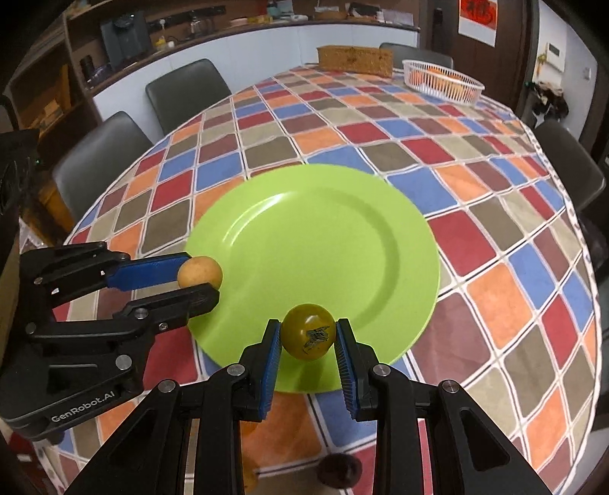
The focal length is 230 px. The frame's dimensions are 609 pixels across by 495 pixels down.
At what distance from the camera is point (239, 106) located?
455 mm

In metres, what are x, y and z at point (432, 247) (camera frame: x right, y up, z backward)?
(0.103, 0.012, -0.174)

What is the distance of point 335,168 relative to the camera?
9.40 inches

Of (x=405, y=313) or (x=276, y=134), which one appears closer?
(x=405, y=313)

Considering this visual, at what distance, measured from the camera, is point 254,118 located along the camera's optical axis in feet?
1.284

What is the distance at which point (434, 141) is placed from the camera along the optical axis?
1.002 ft

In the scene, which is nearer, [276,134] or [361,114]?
[276,134]

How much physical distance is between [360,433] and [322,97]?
0.570 meters

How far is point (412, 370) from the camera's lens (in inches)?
5.70

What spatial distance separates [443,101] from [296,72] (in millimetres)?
505

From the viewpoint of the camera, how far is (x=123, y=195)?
0.311 m

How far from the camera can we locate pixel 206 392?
6.4 cm

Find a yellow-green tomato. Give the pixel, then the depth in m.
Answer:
[308,337], 0.106 m

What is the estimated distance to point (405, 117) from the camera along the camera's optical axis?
0.357 meters

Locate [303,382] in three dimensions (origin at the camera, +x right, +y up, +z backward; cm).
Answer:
(-0.3, -7.4, -13.2)

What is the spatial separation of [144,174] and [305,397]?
44.1 centimetres

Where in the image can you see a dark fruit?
(339, 470)

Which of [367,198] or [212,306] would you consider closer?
[212,306]

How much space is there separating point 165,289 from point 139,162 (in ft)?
1.236
